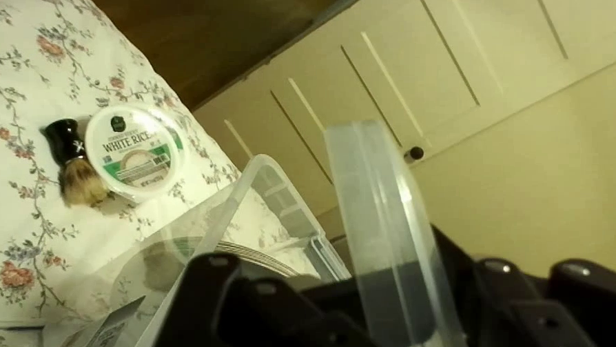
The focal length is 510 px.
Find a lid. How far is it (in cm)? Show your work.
Pixel: (135, 157)
Endpoints: (103, 109), (165, 191)
Span in the image = √((165 − 103)² + (191 − 109)²) = 103 px
Actual span ≈ 13.2 cm
Depth = focal length × actual span ÷ span in the image = 510 × 13.2 ÷ 103 = 65.4 cm
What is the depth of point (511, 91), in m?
1.96
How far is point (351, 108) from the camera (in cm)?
209.7
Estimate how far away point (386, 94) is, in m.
2.05
